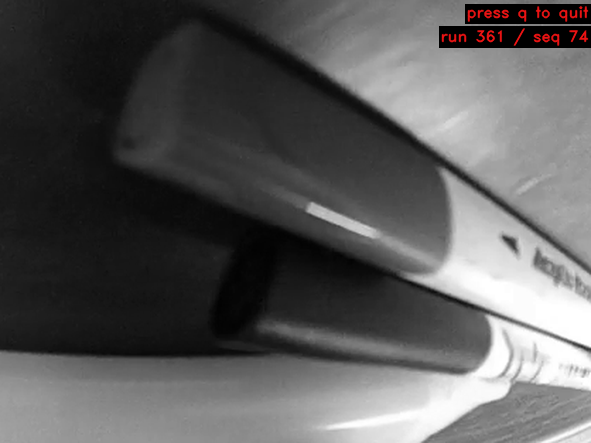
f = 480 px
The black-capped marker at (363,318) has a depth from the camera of 0.045 metres.
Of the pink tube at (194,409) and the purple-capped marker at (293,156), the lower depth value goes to the purple-capped marker.
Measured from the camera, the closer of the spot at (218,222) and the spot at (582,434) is the spot at (218,222).
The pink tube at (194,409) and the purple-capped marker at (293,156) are 0.038 metres apart.
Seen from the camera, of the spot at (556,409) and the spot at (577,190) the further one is the spot at (556,409).
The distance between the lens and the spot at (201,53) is 0.034 metres.
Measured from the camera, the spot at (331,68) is 0.040 metres away.
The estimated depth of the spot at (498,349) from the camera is 0.062 metres.
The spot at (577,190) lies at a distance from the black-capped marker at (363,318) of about 0.041 metres.
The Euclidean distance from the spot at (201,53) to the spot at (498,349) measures 0.055 metres.
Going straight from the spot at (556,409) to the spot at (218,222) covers 0.178 metres.
